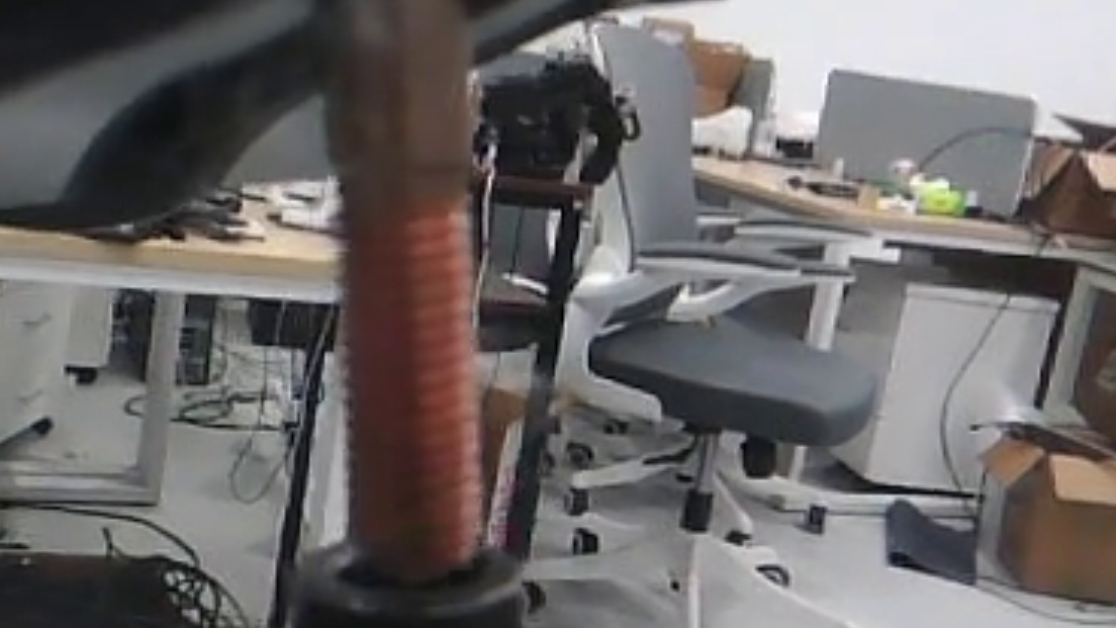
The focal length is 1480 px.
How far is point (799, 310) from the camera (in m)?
3.494
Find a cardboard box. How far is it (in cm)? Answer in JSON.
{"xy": [1078, 514], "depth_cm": 311.8}
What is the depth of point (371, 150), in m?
0.094
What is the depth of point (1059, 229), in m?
3.536
